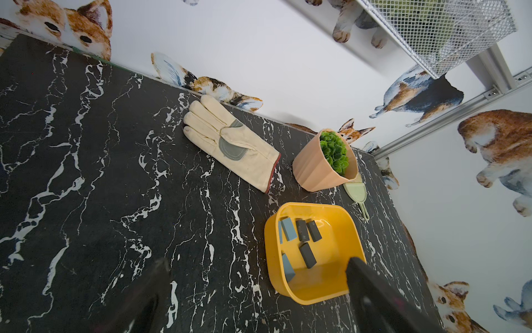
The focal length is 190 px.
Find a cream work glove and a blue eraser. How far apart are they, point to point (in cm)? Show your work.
Cream work glove: at (215, 131), depth ≈ 42.9 cm
Blue eraser: at (291, 234), depth ≈ 41.4 cm
Offset in the image plane ≈ 27.7 cm
Depth offset = 42.9 - 41.4 = 1.5 cm
Distance = sqrt(offset in the image plane^2 + depth offset^2) = sqrt(27.7^2 + 1.5^2) = 27.7 cm
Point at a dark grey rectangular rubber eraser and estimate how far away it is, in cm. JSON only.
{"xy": [305, 250], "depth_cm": 41.5}
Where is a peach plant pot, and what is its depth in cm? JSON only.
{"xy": [316, 176], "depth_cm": 44.0}
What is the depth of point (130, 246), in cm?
27.3
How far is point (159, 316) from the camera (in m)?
0.082
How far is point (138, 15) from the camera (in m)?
0.343
